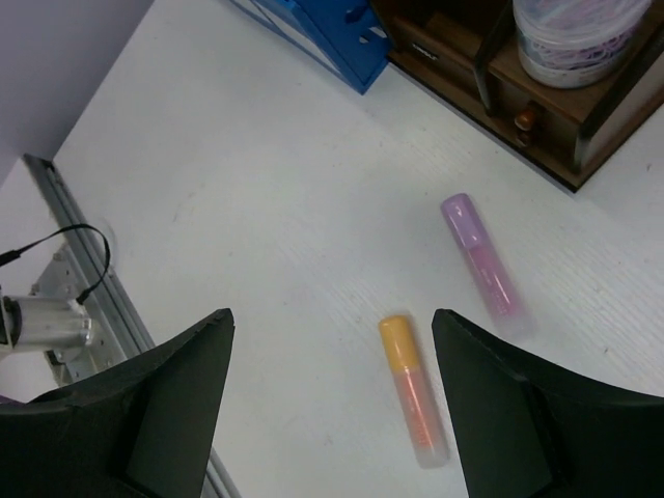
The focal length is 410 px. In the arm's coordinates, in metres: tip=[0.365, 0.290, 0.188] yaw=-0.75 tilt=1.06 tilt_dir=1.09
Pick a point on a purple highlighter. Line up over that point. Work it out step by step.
Purple highlighter: pixel (501, 298)
Where the gripper would land: (443, 314)
Gap right in the picture: about 0.045 m
Gap up in the picture: about 0.012 m
Picture right, in the arm's axes = (cos(yaw), sin(yaw)) = (cos(-0.75), sin(-0.75)) = (0.732, -0.682)
Picture up, in the arm's axes = (-sin(yaw), cos(yaw)) = (0.682, 0.732)
Move = gap right * picture right + gap up * picture up = 0.045 * (0.732, -0.682) + 0.012 * (0.682, 0.732) = (0.041, -0.022) m
Target = tip + move = (0.365, 0.290) + (0.041, -0.022) = (0.406, 0.268) m
Length of the move = sqrt(0.041^2 + (-0.022)^2) = 0.047 m
Lined up already (within 0.02 m)? 0.047 >= 0.02, so no
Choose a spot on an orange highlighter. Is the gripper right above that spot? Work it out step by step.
Orange highlighter: pixel (422, 420)
Where the gripper would land: (443, 314)
Gap right in the picture: about -0.018 m
Gap up in the picture: about -0.081 m
Picture right, in the arm's axes = (cos(yaw), sin(yaw)) = (cos(-0.75), sin(-0.75)) = (0.732, -0.682)
Picture up, in the arm's axes = (-sin(yaw), cos(yaw)) = (0.682, 0.732)
Move = gap right * picture right + gap up * picture up = -0.018 * (0.732, -0.682) + (-0.081) * (0.682, 0.732) = (-0.068, -0.047) m
Target = tip + move = (0.365, 0.290) + (-0.068, -0.047) = (0.297, 0.243) m
Length of the move = sqrt((-0.068)^2 + (-0.047)^2) = 0.083 m
Lined up (within 0.02 m)? 0.083 >= 0.02, so no
